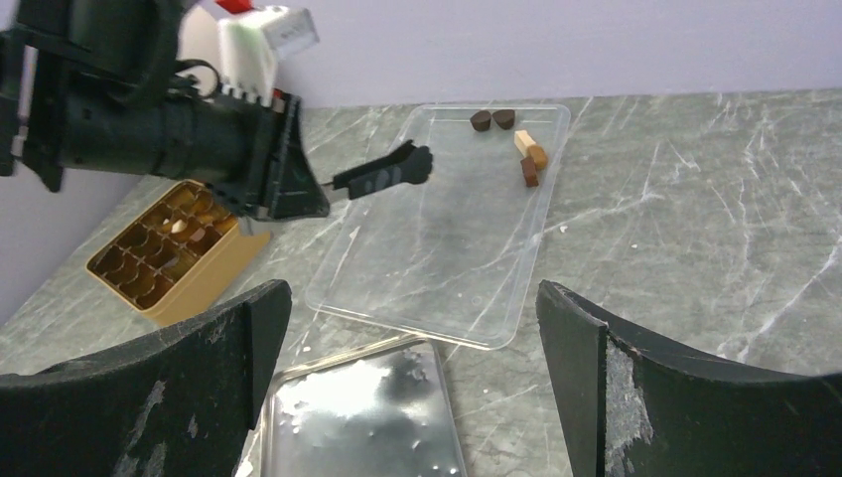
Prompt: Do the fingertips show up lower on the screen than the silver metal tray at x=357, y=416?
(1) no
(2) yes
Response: (1) no

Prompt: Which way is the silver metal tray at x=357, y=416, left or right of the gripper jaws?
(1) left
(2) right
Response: (1) left

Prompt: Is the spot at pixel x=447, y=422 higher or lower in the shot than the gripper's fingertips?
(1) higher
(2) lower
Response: (2) lower

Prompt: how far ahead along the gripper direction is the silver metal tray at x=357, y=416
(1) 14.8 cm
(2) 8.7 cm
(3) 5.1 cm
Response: (3) 5.1 cm

